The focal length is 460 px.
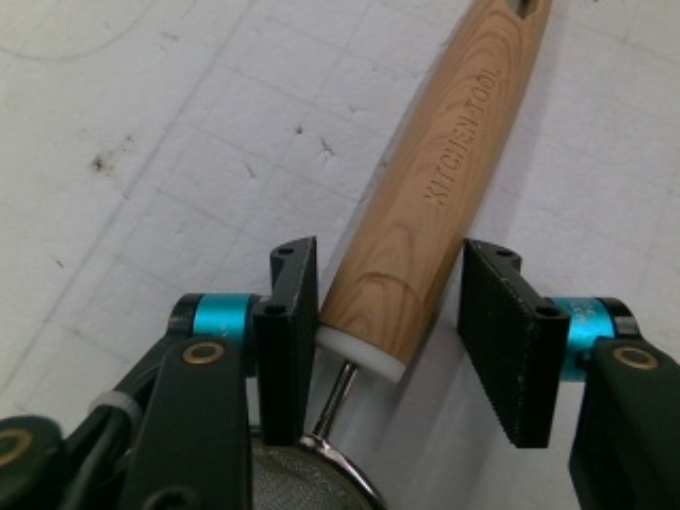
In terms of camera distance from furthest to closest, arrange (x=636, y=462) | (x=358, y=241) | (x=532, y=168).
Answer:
1. (x=532, y=168)
2. (x=358, y=241)
3. (x=636, y=462)

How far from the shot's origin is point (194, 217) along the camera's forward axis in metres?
0.116

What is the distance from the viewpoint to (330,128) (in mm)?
123

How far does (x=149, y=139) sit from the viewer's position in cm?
12.1

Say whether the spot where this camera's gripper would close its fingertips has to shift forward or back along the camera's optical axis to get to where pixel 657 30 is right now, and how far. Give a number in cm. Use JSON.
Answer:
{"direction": "forward", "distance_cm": 1.9}

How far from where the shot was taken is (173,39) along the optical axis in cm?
12.9

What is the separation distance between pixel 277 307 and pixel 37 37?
0.383ft

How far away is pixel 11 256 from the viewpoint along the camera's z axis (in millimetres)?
112

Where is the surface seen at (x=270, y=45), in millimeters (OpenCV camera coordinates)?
(-19, -59, 129)

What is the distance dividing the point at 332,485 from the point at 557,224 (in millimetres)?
83

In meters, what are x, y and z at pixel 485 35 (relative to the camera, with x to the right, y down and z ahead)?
(0.036, -0.054, 0.112)

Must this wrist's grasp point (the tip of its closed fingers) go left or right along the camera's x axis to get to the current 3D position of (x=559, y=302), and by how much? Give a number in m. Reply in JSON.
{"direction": "right", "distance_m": 0.026}

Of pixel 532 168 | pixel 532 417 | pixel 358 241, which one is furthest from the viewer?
pixel 532 168

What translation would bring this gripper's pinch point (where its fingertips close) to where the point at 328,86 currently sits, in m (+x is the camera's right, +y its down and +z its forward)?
(-0.014, -0.054, 0.013)

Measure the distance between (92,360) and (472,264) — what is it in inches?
3.44

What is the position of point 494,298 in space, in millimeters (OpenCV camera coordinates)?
(27, 8, 79)

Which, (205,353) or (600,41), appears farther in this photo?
(600,41)

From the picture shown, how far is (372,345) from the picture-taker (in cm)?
8.9

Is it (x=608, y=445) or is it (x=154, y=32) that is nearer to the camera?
(x=608, y=445)

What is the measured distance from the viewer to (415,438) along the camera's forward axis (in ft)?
0.338

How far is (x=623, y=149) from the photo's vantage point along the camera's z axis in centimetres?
12.2

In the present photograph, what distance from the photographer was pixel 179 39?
129mm

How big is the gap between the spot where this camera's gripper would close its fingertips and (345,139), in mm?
40

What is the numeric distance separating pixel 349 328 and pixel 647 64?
0.383 feet

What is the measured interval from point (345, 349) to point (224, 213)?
0.160 ft

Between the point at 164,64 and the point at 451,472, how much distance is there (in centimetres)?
12.7
